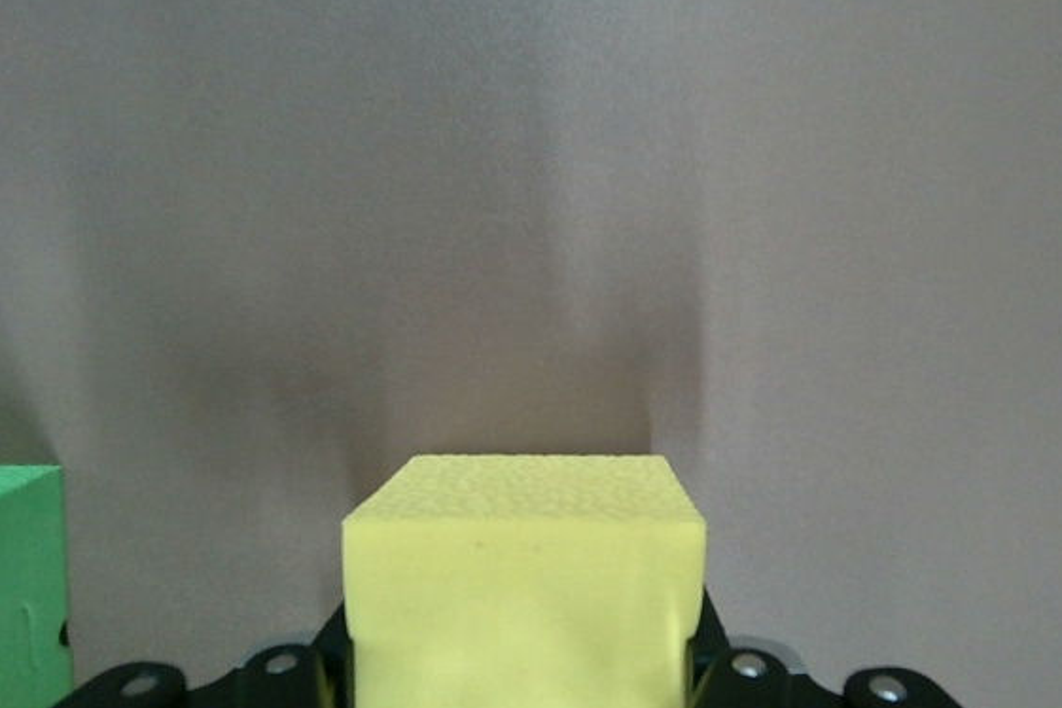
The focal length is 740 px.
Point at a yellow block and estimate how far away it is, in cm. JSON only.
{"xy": [525, 587], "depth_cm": 12.0}
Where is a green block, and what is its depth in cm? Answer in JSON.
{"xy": [19, 669], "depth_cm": 15.7}
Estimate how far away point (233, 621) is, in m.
0.179
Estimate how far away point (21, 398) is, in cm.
16.7
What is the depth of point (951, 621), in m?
0.203
